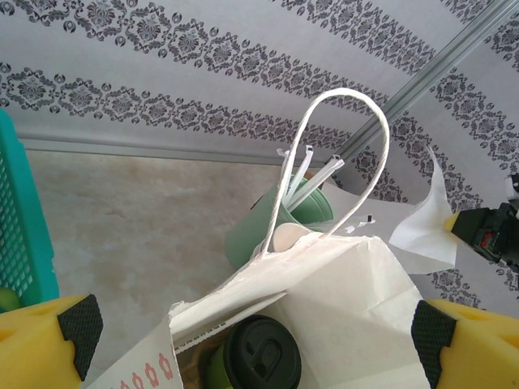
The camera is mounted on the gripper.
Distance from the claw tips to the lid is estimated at 262 mm.
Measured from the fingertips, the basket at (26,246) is 287 mm away.
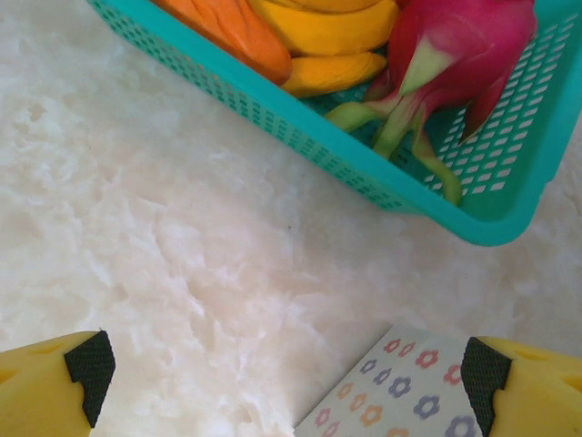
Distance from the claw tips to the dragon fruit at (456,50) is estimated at 227 mm.
